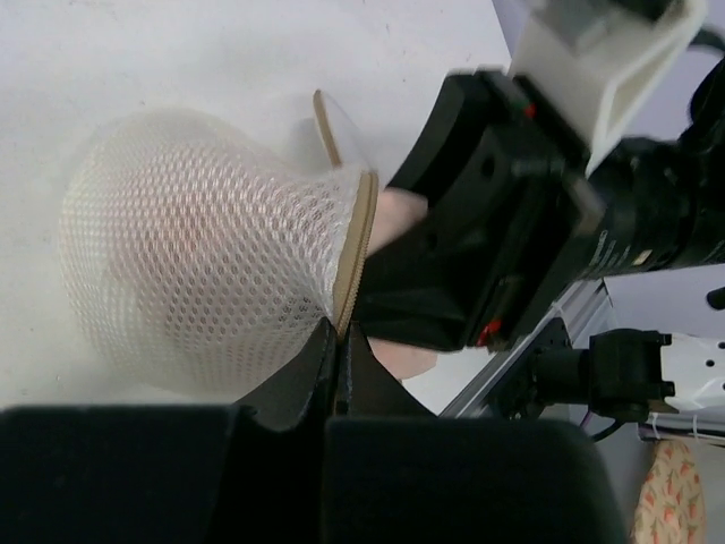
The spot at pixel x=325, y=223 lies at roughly 0.139 metres from the camera.
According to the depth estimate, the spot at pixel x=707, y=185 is 0.166 metres from the camera.
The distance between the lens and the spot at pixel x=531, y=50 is 0.149 metres.
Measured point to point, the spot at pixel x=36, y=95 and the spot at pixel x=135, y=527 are 0.296 metres apart.
